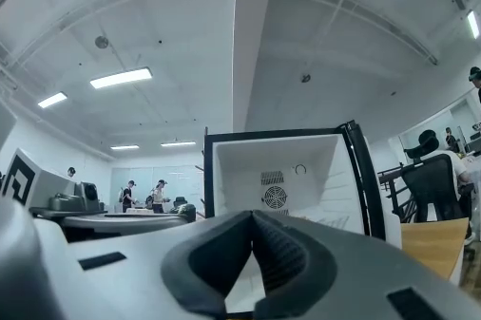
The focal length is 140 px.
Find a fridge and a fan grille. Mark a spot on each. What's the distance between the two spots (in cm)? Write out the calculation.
Fridge: at (233, 185), depth ≈ 50.9 cm
Fan grille: at (276, 197), depth ≈ 49.6 cm
Difference in the image plane ≈ 16.1 cm
Depth difference = 50.9 - 49.6 = 1.3 cm
Total distance = √(difference in the image plane² + depth difference²) = √(16.1² + 1.3²) = 16.2 cm
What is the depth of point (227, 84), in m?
3.065
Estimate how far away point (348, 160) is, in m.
0.360
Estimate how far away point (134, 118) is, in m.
3.470
